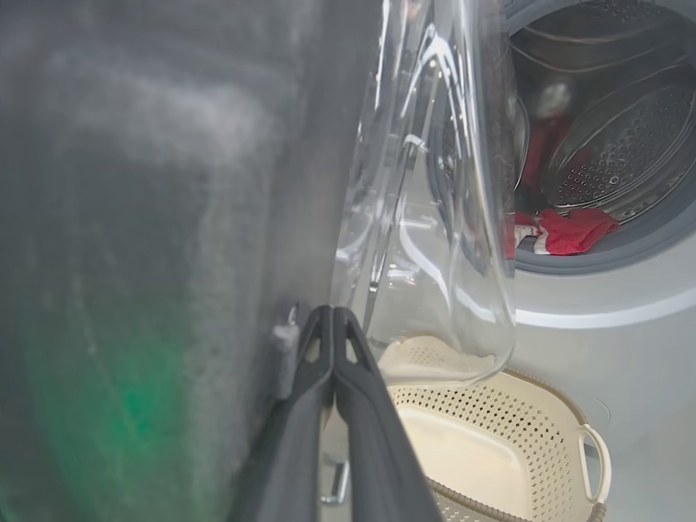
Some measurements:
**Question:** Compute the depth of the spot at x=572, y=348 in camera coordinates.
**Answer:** 0.482 m

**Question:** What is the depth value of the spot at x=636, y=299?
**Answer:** 0.431 m

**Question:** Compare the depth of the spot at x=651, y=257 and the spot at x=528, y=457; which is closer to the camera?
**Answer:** the spot at x=651, y=257

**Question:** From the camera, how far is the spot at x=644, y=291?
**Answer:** 0.424 m

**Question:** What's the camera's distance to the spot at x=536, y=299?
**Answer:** 0.478 m

